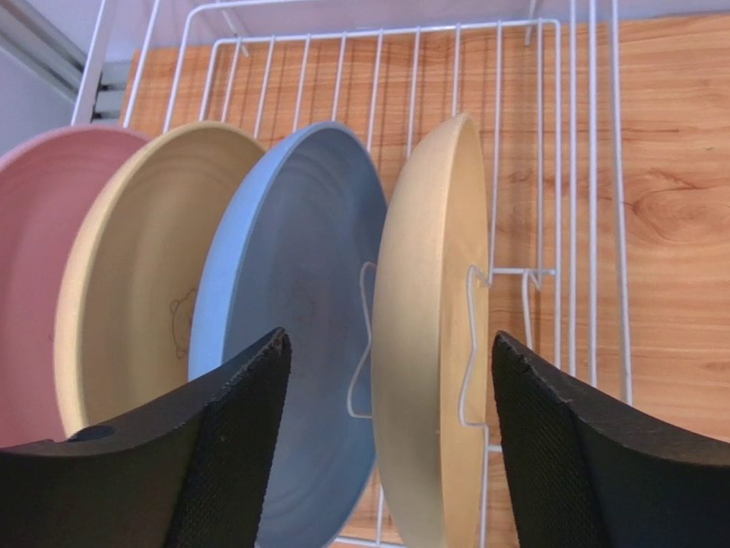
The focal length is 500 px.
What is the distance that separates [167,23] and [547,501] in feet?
1.506

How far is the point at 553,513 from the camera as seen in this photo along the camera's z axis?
0.088m

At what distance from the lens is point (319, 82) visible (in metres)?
0.409

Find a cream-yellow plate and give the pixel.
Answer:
(138, 252)

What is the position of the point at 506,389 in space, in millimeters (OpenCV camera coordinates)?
(36, 29, 123)

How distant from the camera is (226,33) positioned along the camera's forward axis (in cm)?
42.5

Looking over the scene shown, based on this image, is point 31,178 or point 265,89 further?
point 265,89

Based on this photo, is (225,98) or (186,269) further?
(225,98)

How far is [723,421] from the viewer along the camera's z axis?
0.287 metres

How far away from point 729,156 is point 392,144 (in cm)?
23.7

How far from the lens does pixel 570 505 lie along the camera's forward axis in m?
0.079

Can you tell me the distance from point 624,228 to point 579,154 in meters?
0.063

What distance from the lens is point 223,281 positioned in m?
0.158

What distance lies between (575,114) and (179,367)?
12.24 inches

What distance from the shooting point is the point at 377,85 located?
0.396 meters

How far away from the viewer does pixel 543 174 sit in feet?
1.147

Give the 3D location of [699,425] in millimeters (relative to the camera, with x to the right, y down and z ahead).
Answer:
(206, 93, 289)

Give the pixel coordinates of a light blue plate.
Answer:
[299,252]

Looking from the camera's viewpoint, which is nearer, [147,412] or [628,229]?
[147,412]
